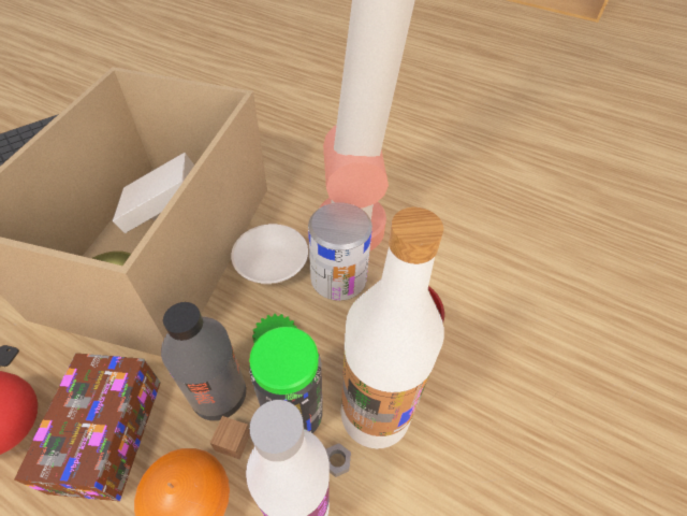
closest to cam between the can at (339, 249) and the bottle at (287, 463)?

the bottle

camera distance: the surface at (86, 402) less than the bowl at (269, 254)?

yes

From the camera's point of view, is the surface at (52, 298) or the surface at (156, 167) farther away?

the surface at (156, 167)

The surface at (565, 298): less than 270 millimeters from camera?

no

